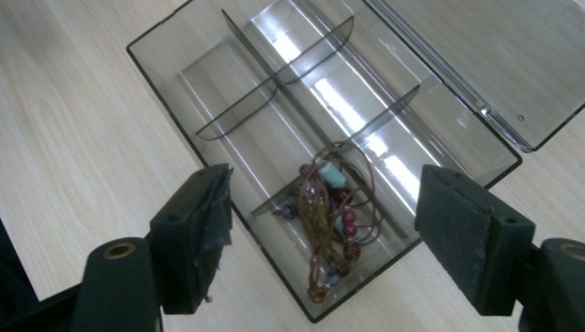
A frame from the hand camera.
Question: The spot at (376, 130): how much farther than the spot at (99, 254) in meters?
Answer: 0.134

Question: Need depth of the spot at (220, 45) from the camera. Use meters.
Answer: 0.226

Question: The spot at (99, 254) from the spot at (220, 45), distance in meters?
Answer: 0.193

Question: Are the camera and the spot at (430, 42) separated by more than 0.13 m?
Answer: yes

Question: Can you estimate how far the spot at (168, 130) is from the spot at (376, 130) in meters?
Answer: 0.141

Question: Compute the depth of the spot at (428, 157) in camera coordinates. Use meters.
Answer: 0.192

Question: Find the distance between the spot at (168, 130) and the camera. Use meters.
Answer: 0.220

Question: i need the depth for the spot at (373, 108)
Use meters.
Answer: 0.202

